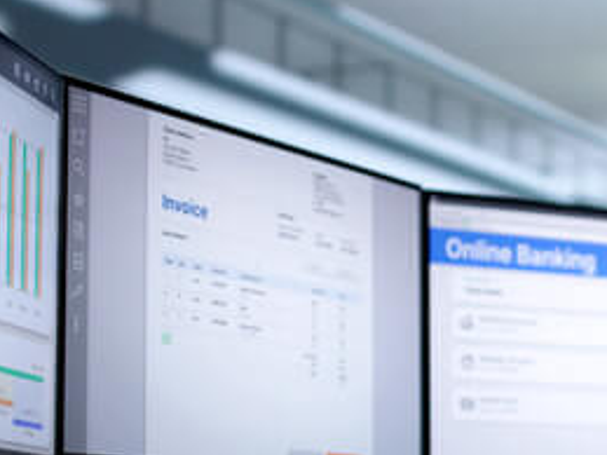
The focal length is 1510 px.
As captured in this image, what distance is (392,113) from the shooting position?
794cm

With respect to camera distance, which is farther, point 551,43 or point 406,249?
point 551,43

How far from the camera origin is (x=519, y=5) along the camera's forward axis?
325 inches

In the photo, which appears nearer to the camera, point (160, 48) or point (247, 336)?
point (247, 336)

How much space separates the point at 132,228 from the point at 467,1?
6.84 m

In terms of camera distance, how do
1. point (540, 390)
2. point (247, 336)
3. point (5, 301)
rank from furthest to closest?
1. point (540, 390)
2. point (247, 336)
3. point (5, 301)

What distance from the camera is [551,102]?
9.90 metres

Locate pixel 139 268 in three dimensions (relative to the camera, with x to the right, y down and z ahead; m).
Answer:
(-0.17, 0.04, 1.58)

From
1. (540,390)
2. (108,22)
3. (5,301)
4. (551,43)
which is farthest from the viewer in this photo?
(551,43)

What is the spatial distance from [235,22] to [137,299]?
6.64 meters

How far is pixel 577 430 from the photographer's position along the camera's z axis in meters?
2.04

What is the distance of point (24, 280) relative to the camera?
4.66 ft

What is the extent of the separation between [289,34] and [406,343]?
20.3ft

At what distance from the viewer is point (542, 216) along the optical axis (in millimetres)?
2049

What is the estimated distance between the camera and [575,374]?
6.71 ft

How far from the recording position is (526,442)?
2001 millimetres

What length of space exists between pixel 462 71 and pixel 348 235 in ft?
23.1

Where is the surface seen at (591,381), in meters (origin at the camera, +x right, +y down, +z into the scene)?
(0.40, 0.21, 2.05)

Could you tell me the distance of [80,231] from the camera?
5.04 ft

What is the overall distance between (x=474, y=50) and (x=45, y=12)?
141 inches

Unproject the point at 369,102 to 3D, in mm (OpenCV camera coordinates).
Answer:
(344, -648, 7902)

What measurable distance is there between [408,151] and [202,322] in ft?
21.2
